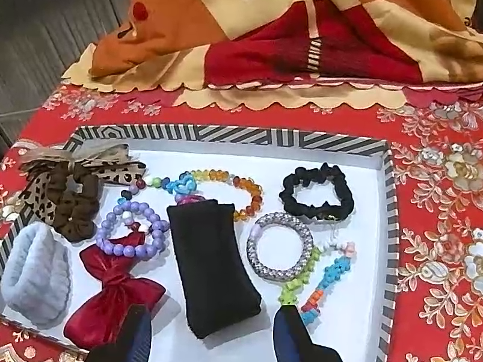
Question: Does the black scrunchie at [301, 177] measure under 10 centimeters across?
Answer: yes

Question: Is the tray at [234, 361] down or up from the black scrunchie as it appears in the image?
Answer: down

